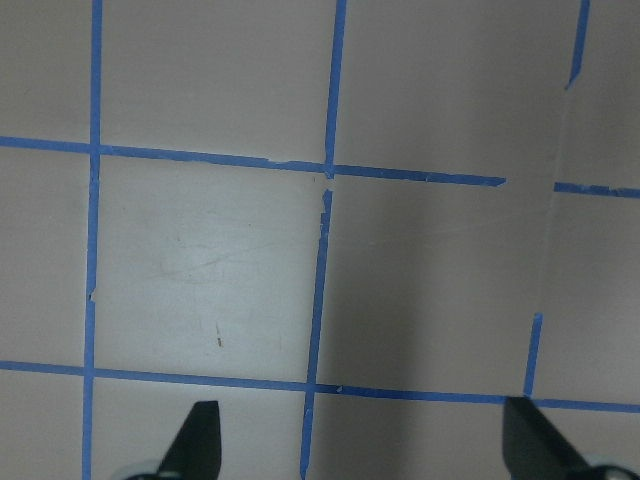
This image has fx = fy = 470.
If I'm looking through this camera, how far away is the point at [96, 172]? (Unit: cm) Format: JSON
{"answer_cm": 46.9}
What depth does the camera see the point at [339, 157] at? (Unit: cm) Format: JSON
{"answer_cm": 47.3}
How much is the distance from the point at [408, 139] to the point at [372, 337]? (Unit: cm) Format: JSON
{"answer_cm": 21.2}
Would you say the point at [21, 118] sits under 66 cm away from the camera? Format: JSON
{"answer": true}
If I'm looking through this camera, how far away is the point at [372, 337]? (Unit: cm) Format: JSON
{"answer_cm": 50.4}
Give an estimate of the distance between the point at [339, 157] and the point at [21, 118]. (Unit: cm) Format: JSON
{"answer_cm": 31.5}
